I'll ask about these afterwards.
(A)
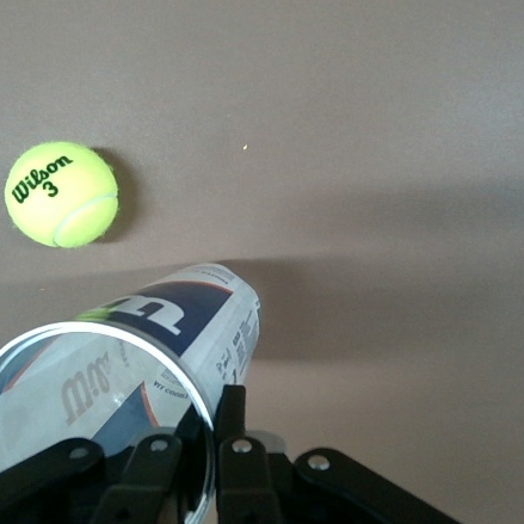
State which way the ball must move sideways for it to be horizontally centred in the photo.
right

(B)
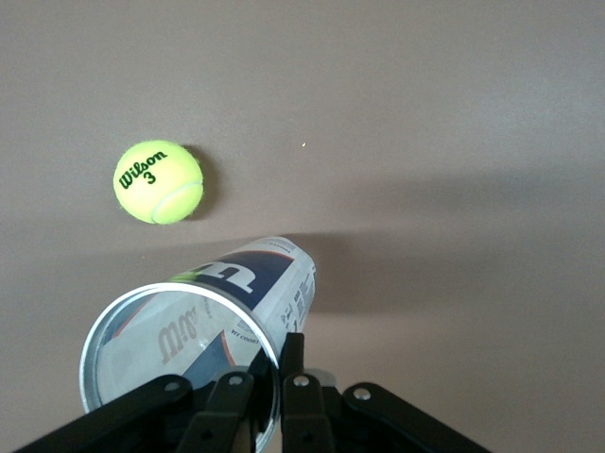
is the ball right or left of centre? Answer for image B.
left

